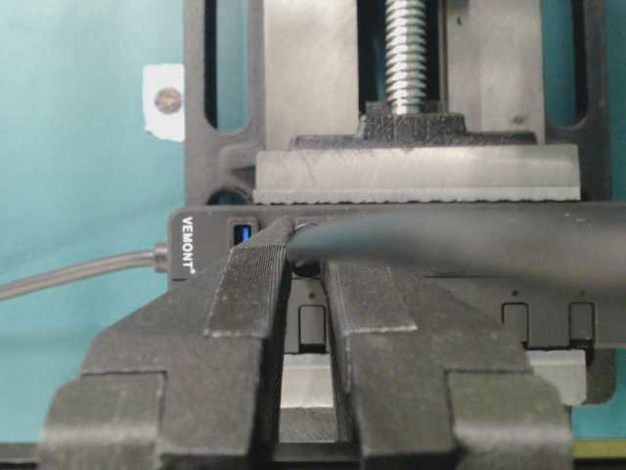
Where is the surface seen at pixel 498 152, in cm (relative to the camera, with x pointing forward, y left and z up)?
(19.5, -5.8, 2.8)

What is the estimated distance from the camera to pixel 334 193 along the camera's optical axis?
0.638ft

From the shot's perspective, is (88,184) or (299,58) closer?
(299,58)

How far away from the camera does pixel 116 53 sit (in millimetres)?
249

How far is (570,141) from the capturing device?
0.773ft

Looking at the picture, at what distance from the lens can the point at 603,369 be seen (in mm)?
234

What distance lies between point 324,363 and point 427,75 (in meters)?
0.11

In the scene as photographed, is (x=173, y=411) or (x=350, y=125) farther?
(x=350, y=125)

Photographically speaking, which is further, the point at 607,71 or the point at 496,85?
the point at 607,71

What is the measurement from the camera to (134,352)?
89mm

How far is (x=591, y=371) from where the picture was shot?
234 millimetres

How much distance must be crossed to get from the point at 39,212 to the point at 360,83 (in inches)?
5.26

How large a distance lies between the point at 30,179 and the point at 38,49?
51 millimetres

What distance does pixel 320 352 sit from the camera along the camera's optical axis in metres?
0.19

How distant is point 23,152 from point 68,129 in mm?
20

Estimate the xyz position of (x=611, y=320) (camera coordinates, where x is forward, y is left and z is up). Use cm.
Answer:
(19.2, -9.2, -2.4)

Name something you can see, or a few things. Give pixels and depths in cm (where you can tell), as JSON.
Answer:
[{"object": "vise", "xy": [417, 177], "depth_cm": 19.4}, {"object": "fixed hub", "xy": [598, 338], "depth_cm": 19.2}, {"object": "USB", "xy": [306, 262]}]

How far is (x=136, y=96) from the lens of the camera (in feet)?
0.81
